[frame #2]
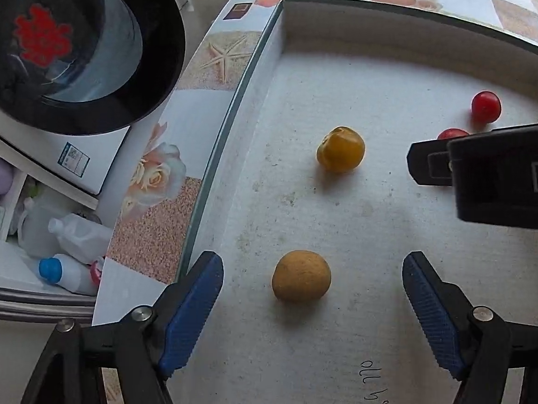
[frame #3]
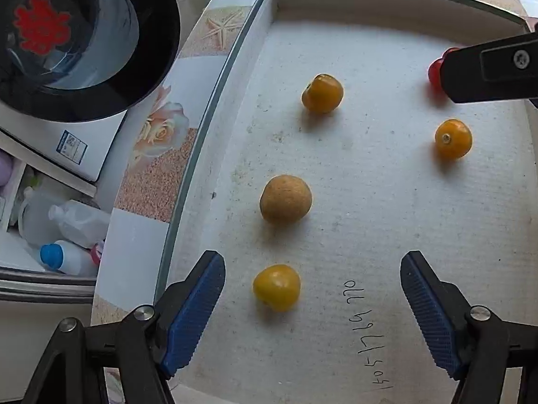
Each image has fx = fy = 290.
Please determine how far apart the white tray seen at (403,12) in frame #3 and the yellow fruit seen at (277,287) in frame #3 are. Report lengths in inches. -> 8
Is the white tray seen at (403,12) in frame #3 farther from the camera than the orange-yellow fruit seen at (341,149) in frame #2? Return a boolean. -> True
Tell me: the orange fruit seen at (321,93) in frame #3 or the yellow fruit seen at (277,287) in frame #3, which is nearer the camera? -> yellow fruit
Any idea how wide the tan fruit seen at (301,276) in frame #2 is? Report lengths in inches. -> 1
